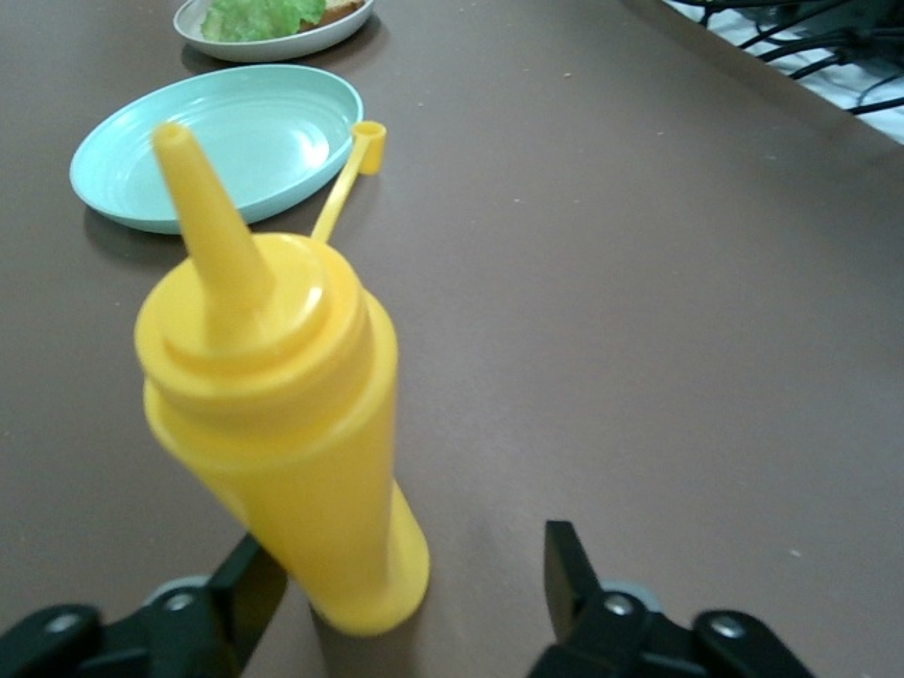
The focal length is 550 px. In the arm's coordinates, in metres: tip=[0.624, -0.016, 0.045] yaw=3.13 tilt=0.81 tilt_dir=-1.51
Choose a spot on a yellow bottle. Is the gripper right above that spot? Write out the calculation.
Yellow bottle: pixel (269, 353)
Going straight down, the gripper lands at: (419, 540)
Gap right in the picture: about -0.007 m
Gap up in the picture: about -0.010 m (measured parallel to the ground, though from here the point appears above the landing spot)
Picture right, in the arm's axes = (cos(yaw), sin(yaw)) = (cos(3.13), sin(3.13)) = (-1.000, 0.012)
Picture up, in the arm's axes = (-sin(yaw), cos(yaw)) = (-0.012, -1.000)
Move = gap right * picture right + gap up * picture up = -0.007 * (-1.000, 0.012) + (-0.010) * (-0.012, -1.000) = (0.007, 0.010) m
New position = tip + move = (0.624, -0.016) + (0.007, 0.010) = (0.631, -0.006) m
Distance to move = sqrt(0.007^2 + 0.010^2) = 0.012 m
Lined up (within 0.02 m)? 0.012 < 0.02, so yes
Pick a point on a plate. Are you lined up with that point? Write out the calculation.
Plate: pixel (271, 126)
Going straight down, the gripper lands at: (419, 540)
Gap right in the picture: about -0.131 m
Gap up in the picture: about 0.344 m
Picture right, in the arm's axes = (cos(yaw), sin(yaw)) = (cos(3.13), sin(3.13)) = (-1.000, 0.012)
Picture up, in the arm's axes = (-sin(yaw), cos(yaw)) = (-0.012, -1.000)
Move = gap right * picture right + gap up * picture up = -0.131 * (-1.000, 0.012) + 0.344 * (-0.012, -1.000) = (0.127, -0.346) m
New position = tip + move = (0.624, -0.016) + (0.127, -0.346) = (0.751, -0.362) m
Distance to move = sqrt(0.127^2 + (-0.346)^2) = 0.369 m
Lined up (within 0.02 m)? 0.369 >= 0.02, so no
